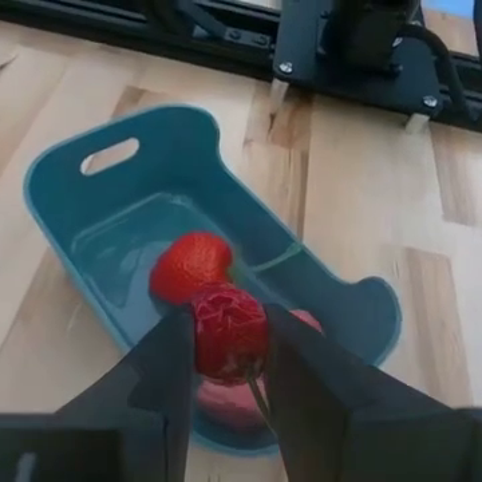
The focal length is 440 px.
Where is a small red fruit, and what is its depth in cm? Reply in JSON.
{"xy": [194, 263], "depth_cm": 20.1}
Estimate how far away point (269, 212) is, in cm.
21.7
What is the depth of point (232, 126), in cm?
30.7
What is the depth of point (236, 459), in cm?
18.7
